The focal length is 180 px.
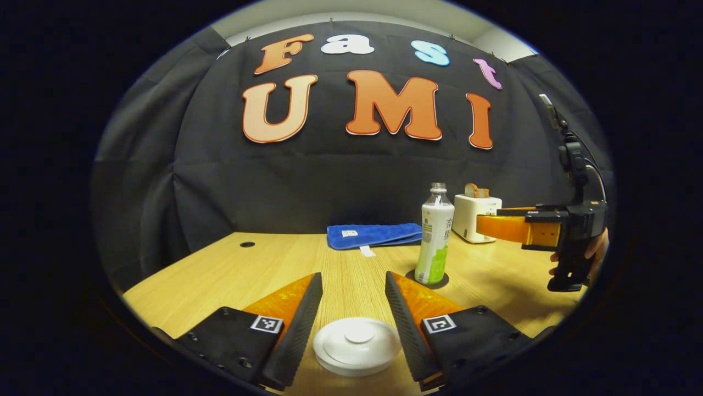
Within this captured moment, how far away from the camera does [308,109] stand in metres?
0.54

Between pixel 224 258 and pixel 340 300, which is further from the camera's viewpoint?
pixel 224 258

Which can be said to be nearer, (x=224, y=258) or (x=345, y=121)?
(x=224, y=258)

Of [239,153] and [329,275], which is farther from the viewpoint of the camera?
[239,153]

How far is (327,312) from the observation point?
0.767 feet

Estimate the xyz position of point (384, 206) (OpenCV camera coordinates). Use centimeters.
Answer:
(12.5, 2.0, 66.0)

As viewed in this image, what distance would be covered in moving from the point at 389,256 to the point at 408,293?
382 millimetres

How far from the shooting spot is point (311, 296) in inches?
4.03

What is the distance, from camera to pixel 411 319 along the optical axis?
0.233 feet

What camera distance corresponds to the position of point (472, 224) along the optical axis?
0.47 m

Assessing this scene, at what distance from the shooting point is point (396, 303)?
99mm

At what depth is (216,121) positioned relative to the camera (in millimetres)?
486

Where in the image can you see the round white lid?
[357, 345]

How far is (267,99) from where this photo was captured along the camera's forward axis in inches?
20.14

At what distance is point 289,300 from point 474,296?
33.3cm

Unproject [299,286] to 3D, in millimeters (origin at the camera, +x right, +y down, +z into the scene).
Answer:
(-39, 72, 114)

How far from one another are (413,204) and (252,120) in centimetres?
73.0

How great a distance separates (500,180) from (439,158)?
391 mm
